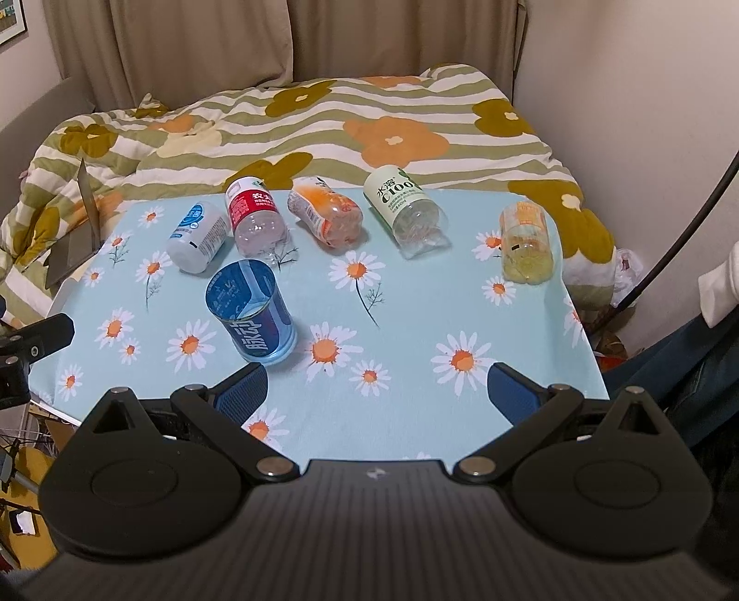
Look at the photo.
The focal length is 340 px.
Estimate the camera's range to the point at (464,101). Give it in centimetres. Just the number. 103
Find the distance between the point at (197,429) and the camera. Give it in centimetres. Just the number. 7
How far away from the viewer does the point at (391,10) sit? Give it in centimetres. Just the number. 108
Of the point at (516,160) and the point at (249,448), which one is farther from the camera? point at (516,160)
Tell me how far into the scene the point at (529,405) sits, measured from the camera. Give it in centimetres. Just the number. 10
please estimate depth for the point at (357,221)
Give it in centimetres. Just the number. 39
